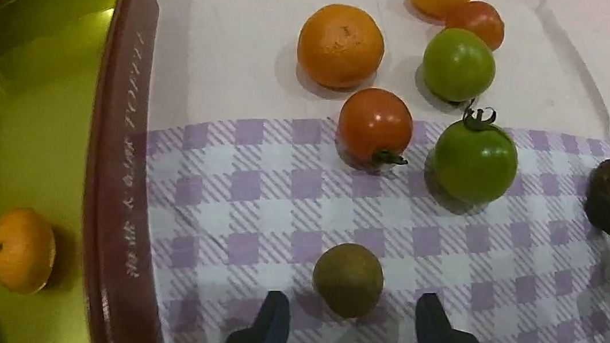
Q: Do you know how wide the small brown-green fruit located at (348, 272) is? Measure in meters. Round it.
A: 0.03 meters
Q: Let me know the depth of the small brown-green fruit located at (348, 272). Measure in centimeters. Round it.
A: 12 centimeters
